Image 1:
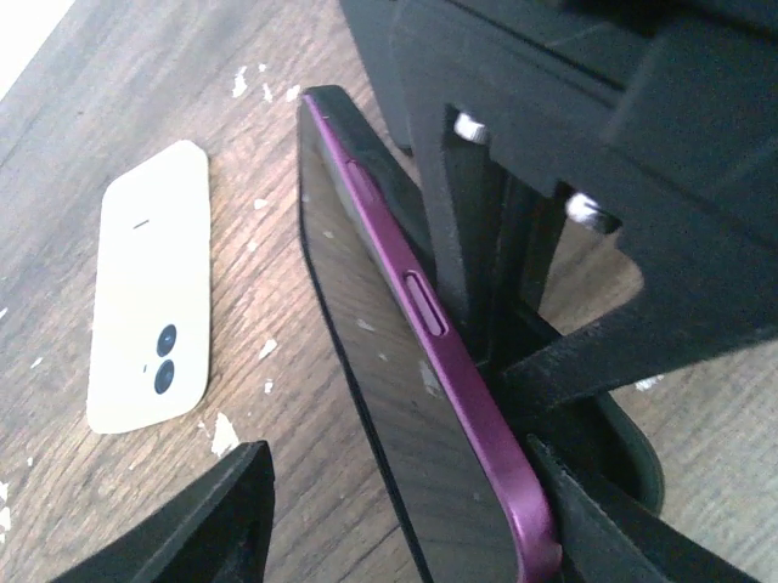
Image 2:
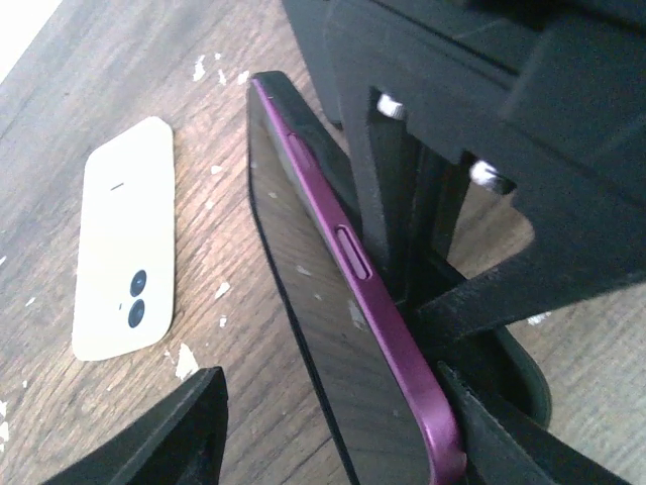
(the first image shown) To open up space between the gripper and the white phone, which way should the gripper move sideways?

right

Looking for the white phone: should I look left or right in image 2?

left

